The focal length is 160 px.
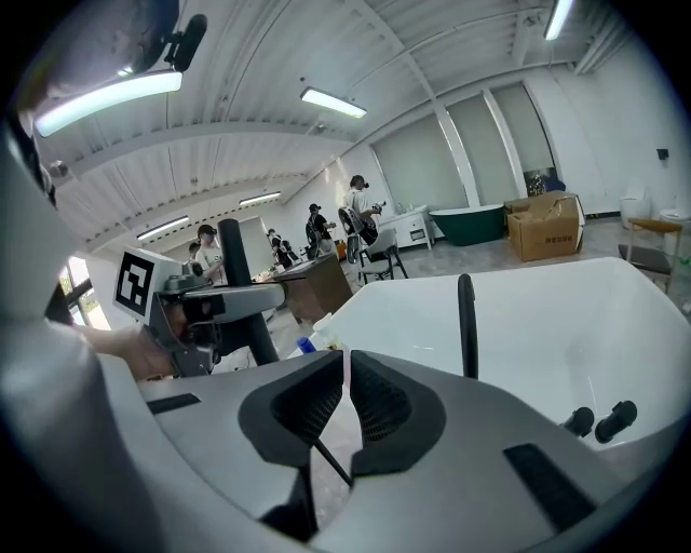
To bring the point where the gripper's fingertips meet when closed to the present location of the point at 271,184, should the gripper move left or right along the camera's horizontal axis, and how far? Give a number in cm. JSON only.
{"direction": "left", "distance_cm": 191.7}

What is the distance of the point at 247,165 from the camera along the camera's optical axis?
2657mm

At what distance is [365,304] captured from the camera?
99.9 cm

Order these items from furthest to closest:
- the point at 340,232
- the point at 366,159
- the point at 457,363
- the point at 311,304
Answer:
the point at 340,232
the point at 366,159
the point at 311,304
the point at 457,363

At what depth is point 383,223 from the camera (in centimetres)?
327.1

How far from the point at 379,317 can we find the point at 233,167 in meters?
3.58

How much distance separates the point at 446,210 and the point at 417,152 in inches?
51.35

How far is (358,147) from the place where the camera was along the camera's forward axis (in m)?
3.29

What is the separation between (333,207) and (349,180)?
918mm

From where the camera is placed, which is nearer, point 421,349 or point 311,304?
point 421,349

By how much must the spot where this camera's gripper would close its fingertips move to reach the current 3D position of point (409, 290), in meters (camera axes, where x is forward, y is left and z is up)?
(0.811, -0.376, -0.060)

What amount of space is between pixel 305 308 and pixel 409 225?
2.43m

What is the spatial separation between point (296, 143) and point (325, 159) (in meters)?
1.34

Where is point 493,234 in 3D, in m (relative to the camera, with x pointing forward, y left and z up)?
(2.069, -2.354, 0.571)

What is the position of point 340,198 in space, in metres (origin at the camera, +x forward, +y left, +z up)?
(4.185, 0.160, 1.945)

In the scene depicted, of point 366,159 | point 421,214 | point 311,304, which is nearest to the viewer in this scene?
point 311,304

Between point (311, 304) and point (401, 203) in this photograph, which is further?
point (401, 203)

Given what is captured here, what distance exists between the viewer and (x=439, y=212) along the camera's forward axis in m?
2.76

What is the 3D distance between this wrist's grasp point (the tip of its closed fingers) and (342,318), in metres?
0.80

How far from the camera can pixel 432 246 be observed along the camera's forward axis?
9.816 feet

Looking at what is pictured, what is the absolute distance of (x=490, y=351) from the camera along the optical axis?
63.2 centimetres

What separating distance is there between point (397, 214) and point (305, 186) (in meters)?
3.05

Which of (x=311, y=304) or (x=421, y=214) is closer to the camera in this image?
(x=311, y=304)

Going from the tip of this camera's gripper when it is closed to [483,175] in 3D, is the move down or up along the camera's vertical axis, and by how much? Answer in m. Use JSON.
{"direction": "up", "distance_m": 1.766}

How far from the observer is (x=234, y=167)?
8.188 feet

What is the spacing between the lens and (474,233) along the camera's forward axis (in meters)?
2.19

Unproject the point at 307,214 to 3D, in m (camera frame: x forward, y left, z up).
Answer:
(5.128, 1.289, 1.841)
